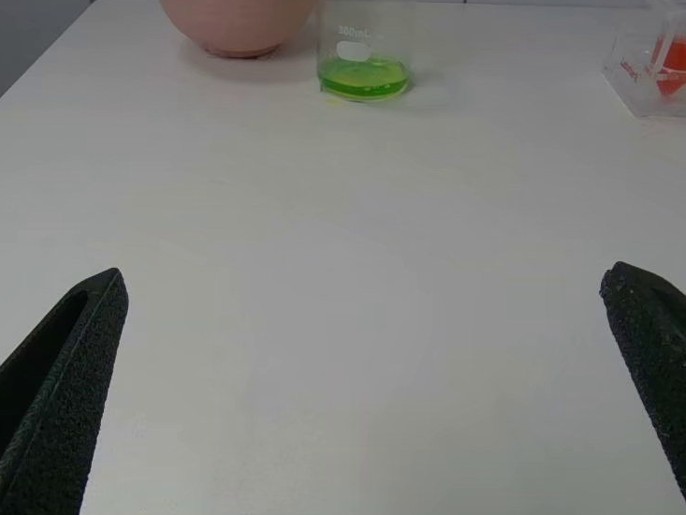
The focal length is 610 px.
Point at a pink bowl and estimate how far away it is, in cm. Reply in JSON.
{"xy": [240, 11], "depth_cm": 46.6}
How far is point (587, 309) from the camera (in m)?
0.304
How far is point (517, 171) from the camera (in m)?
0.390
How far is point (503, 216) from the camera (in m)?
0.357
